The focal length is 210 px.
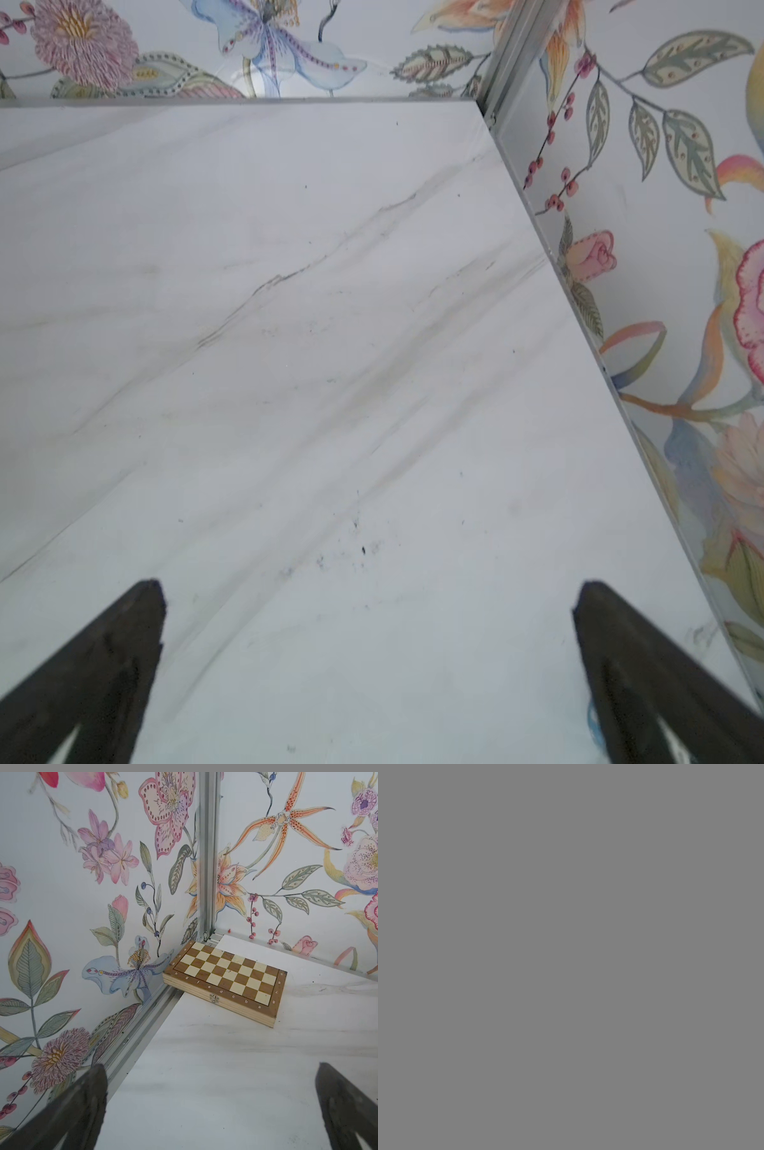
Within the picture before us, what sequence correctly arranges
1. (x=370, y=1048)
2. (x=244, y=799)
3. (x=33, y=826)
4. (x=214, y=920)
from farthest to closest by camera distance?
(x=214, y=920)
(x=244, y=799)
(x=370, y=1048)
(x=33, y=826)

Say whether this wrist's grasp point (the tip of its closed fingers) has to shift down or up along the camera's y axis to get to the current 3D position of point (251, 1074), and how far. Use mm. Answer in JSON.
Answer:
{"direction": "down", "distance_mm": 119}

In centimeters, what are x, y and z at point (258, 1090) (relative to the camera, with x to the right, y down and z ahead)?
(10.7, 18.3, 31.2)

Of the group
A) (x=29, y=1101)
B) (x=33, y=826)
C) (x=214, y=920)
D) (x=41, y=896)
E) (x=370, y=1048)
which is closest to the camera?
(x=33, y=826)

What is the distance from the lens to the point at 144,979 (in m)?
0.47

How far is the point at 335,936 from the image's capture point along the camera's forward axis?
0.47 metres

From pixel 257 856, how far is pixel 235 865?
0.06 meters

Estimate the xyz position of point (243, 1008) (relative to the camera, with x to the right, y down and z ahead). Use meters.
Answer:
(0.104, 0.083, 0.389)

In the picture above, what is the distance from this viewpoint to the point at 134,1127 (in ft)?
0.97

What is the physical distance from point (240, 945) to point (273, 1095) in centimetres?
33.6

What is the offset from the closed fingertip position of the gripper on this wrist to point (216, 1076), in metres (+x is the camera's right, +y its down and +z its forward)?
(0.034, 0.120, 0.236)

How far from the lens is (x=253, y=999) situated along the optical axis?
39.2 centimetres

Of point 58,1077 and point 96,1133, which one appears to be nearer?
point 96,1133

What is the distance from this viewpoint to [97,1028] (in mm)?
389

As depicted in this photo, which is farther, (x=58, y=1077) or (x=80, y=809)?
(x=58, y=1077)

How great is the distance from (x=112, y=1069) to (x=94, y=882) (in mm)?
275

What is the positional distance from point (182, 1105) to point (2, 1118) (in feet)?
0.73

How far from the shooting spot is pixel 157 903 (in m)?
0.42

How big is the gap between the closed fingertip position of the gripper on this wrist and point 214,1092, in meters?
0.26

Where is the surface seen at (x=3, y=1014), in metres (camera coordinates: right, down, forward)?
(-0.201, 0.054, 0.258)

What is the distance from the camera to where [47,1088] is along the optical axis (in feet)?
1.11

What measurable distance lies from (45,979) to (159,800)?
0.993 ft

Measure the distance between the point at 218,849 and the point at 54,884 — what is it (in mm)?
373

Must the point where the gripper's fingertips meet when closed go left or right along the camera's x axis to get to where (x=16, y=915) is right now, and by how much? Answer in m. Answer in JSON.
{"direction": "left", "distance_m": 0.186}

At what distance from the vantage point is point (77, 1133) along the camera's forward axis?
8.6 centimetres

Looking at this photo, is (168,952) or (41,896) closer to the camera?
(41,896)

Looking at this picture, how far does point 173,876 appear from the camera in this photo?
1.451ft
